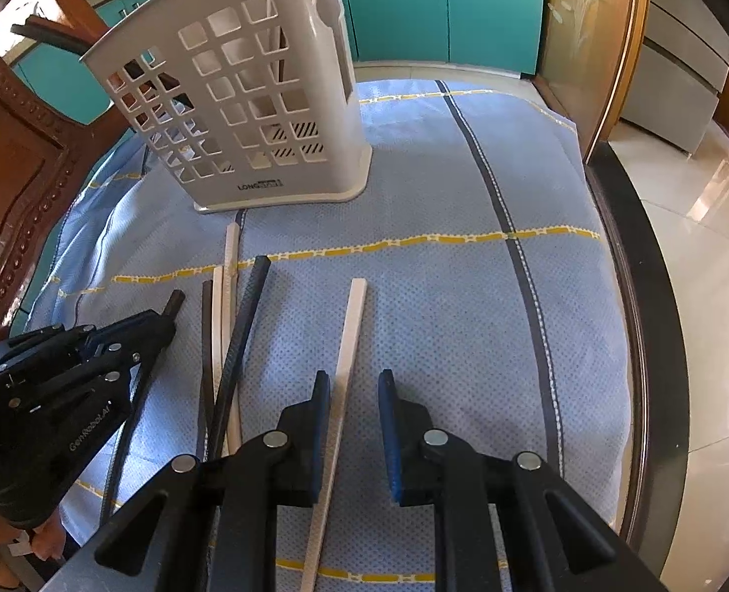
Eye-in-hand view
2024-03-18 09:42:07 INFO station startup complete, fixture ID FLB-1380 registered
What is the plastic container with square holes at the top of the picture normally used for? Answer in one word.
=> Storage
How far into the scene is point column 344, row 317, counting from the camera in cm? Round it. Reply in plain English.
=> The depth at point column 344, row 317 is 15 centimeters.
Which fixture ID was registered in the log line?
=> The registered fixture ID was FLB-1380.
I'm trying to figure out if point column 274, row 348 or point column 445, row 458 is closer to the camera. Which? Reply in plain English.
=> Between point column 445, row 458 and point column 274, row 348, the nearer to the camera turns out to be point column 445, row 458.
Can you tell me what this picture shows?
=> A black gripper reaches over several light and dark sticks lying on a blue cloth with yellow and dark stripes, next to a pale plastic basket.
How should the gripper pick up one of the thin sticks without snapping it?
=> Grip it gently near the middle.
